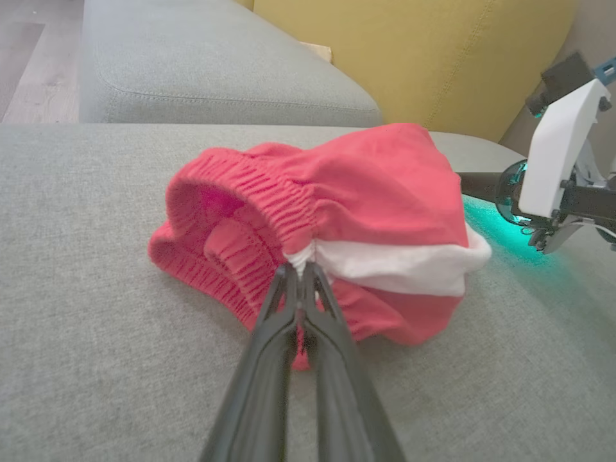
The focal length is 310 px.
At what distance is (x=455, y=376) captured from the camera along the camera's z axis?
0.533 ft

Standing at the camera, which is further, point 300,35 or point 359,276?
point 300,35

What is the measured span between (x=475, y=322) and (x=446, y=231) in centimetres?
10.3

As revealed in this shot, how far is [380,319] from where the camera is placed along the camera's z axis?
12.3 centimetres

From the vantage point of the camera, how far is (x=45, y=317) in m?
0.126

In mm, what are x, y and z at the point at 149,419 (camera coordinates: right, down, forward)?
(-60, 71, 111)

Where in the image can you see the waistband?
(246, 212)

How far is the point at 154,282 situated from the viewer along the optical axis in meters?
0.153

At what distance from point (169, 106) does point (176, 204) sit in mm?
416

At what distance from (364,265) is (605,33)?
2.902 ft

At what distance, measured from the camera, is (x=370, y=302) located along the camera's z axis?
120 millimetres

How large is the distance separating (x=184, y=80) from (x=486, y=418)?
541 mm

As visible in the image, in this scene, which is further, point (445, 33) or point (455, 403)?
point (445, 33)

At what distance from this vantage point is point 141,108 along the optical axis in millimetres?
452

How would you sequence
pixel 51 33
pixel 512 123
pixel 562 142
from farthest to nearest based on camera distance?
1. pixel 51 33
2. pixel 512 123
3. pixel 562 142

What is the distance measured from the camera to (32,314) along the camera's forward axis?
0.414 ft

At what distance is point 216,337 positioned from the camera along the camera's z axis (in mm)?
140

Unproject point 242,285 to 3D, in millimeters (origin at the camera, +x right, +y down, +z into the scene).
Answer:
(-26, 22, 124)
